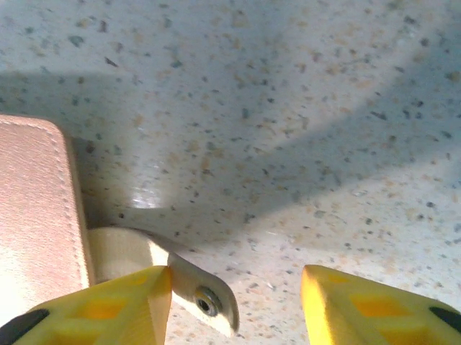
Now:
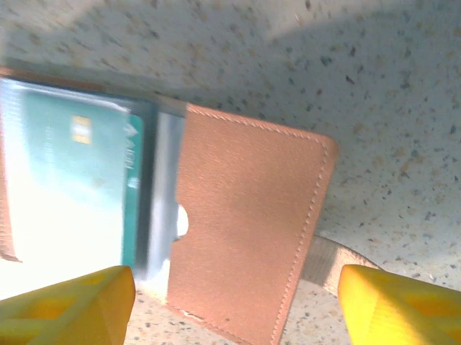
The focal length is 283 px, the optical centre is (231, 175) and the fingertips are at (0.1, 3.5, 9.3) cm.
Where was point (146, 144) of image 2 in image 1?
out of view
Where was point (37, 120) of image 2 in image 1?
out of view
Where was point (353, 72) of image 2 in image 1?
[112, 52]
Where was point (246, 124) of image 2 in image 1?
out of view
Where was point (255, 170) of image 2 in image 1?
out of view
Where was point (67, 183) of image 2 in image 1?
out of view
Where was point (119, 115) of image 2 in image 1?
out of view
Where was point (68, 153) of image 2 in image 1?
out of view
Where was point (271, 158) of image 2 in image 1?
out of view
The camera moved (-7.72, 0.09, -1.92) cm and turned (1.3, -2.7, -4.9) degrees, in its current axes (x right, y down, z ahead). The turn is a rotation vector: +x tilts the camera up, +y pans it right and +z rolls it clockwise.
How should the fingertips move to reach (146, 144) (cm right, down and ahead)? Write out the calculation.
In image 1: out of view, so can't triangulate
Depth by eye ≈ 11.7 cm
Right of the camera = (x − centre x) × depth ÷ focal length = (146 − 231) × 11.7 ÷ 283 = -3.5 cm
Down from the camera = (y − centre y) × depth ÷ focal length = (144 − 175) × 11.7 ÷ 283 = -1.3 cm
From the fingertips = (right, down, depth) − fingertips = (-3.5, -1.3, 11.7) − (0.1, 3.5, 9.3) = (-3.6, -4.8, 2.4) cm
Is that point where the fingertips would close? no
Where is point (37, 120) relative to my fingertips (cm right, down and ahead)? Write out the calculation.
In image 1: out of view, so can't triangulate
Depth by eye ≈ 12.0 cm
Right of the camera ≈ -8.4 cm
Down from the camera ≈ -2.4 cm
From the fingertips = (right, down, depth) − fingertips = (-8.4, -2.4, 12.0) − (0.1, 3.5, 9.3) = (-8.5, -5.9, 2.7) cm
Is that point where the fingertips would close? no
